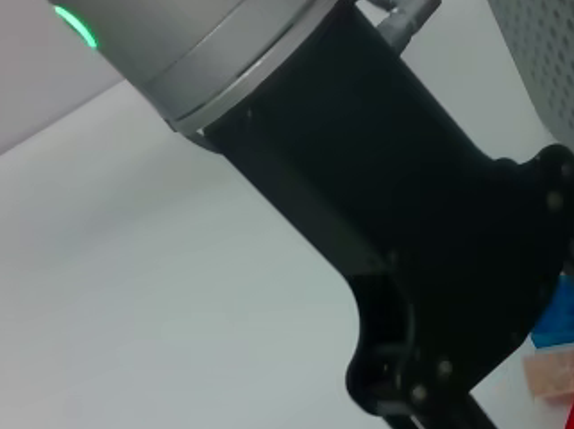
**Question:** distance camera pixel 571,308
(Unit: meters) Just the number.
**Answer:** 0.385

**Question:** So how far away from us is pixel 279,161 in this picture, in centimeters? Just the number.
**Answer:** 24.3

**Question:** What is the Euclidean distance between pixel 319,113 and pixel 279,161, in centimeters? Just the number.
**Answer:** 1.4

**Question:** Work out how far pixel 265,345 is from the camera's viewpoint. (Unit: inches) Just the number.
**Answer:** 18.4

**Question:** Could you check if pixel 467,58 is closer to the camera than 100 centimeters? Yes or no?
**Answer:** yes

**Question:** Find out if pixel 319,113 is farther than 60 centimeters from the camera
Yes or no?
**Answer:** no

